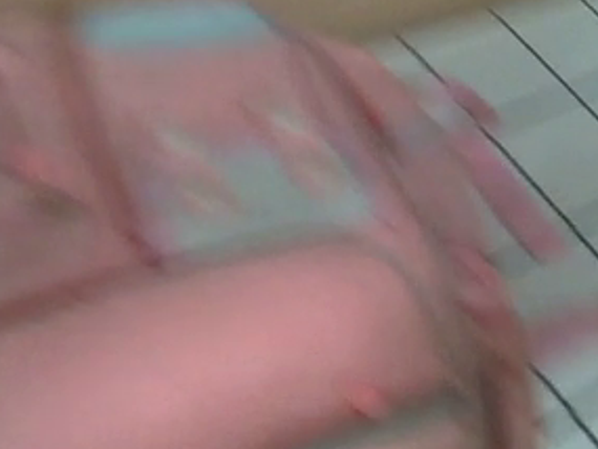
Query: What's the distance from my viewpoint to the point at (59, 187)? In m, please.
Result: 0.39 m, roughly.
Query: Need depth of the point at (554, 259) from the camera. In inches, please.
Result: Around 21 in.
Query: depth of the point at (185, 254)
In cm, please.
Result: Maybe 39 cm.
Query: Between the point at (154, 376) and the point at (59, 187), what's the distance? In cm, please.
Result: Just about 10 cm.
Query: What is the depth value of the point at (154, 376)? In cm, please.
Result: Estimated at 35 cm.
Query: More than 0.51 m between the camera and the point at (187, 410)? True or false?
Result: false
